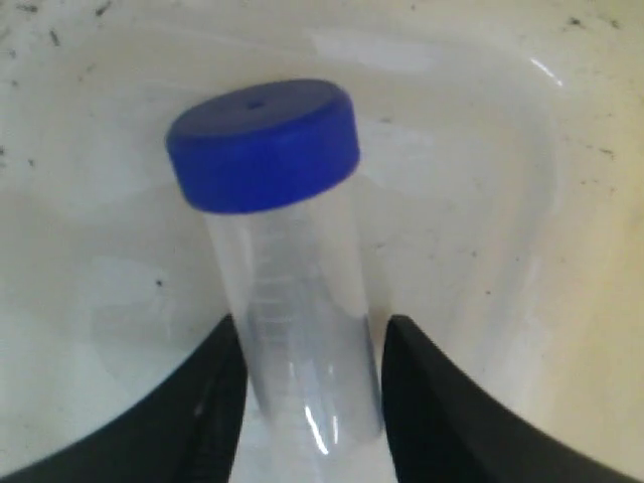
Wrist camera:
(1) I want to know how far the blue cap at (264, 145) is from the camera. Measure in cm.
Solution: 7.8 centimetres.
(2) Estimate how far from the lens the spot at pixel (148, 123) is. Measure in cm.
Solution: 10.3 centimetres.
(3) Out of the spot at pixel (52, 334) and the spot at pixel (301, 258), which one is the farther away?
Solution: The spot at pixel (52, 334).
